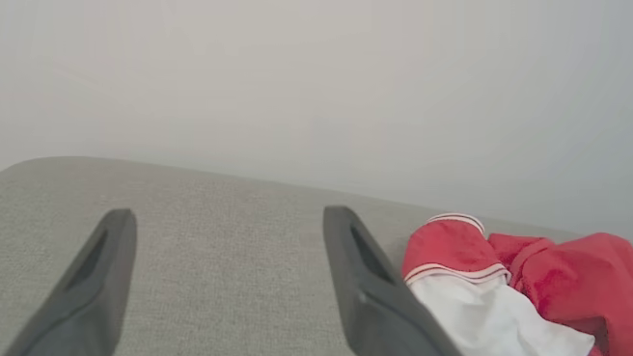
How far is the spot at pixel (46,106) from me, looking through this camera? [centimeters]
~64.8 cm
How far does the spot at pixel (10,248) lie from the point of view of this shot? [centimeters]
~34.7 cm
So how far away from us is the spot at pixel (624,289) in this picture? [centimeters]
~30.7 cm
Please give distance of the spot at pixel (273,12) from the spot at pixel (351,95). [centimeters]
~15.9 cm
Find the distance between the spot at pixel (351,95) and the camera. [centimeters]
~68.5 cm
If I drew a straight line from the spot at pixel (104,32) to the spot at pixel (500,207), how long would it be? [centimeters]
~64.4 cm
